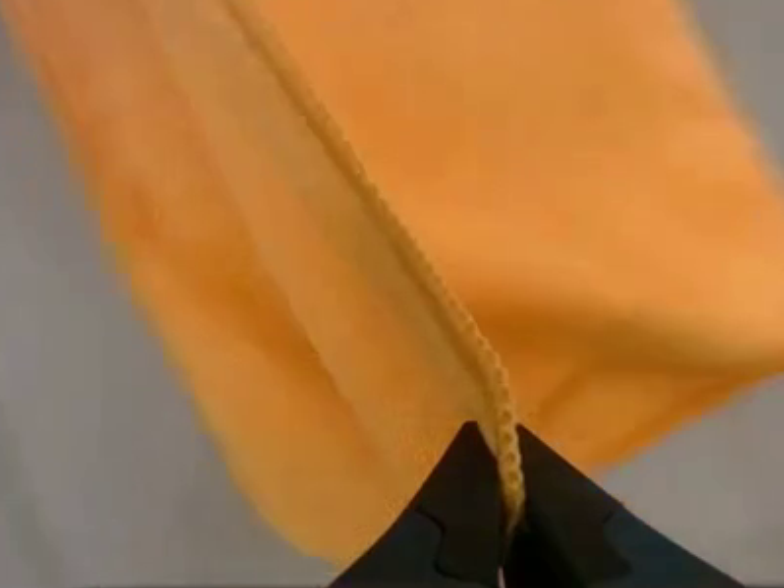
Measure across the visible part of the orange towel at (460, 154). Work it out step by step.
Real size ≈ 17.0 cm
Edge pixels: (144, 301), (697, 45)
Size in pixels = √((697 - 144)² + (301 - 45)²) = 609 px
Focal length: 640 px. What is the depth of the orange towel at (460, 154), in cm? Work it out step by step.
Depth = focal length × real size / size in pixels = 640 × 17.0 / 609 = 17.9 cm
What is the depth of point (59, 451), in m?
0.17
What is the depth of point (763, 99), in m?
0.19
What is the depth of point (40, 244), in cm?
17.2
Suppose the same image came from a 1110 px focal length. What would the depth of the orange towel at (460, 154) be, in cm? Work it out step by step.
Depth = focal length × real size / size in pixels = 1110 × 17.0 / 609 = 31.0 cm
